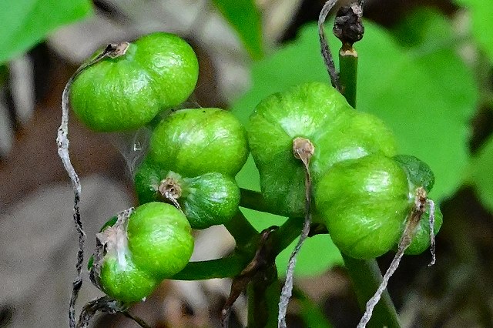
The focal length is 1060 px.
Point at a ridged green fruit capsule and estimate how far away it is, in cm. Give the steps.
Location: (315, 127)
Edge pixels: (256, 165), (373, 116)
Apparent size = sqrt((373 - 256)**2 + (165 - 116)**2) = 127 px
Actual size ~ 2.2 cm
Depth = focal length * actual size / apparent size = 1060 * 2.2 / 127 = 18.4 cm
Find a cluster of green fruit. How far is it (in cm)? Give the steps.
Location: (221, 152)
Edge pixels: (73, 109), (430, 186)
Apparent size = sqrt((430 - 73)**2 + (186 - 109)**2) = 365 px
Actual size ~ 6.3 cm
Depth = focal length * actual size / apparent size = 1060 * 6.3 / 365 = 18.3 cm
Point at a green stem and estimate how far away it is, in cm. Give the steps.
Location: (241, 252)
Edge pixels: (172, 279), (301, 223)
Apparent size = sqrt((301 - 172)**2 + (279 - 223)**2) = 141 px
Actual size ~ 2.6 cm
Depth = focal length * actual size / apparent size = 1060 * 2.6 / 141 = 19.5 cm
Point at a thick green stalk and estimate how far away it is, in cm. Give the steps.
Location: (348, 74)
Edge pixels: (347, 48), (353, 107)
Apparent size = sqrt((353 - 347)**2 + (107 - 48)**2) = 59 px
Actual size ~ 1.1 cm
Depth = focal length * actual size / apparent size = 1060 * 1.1 / 59 = 19.8 cm
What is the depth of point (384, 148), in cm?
18.3
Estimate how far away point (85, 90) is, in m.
0.186
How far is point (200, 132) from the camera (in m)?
0.183
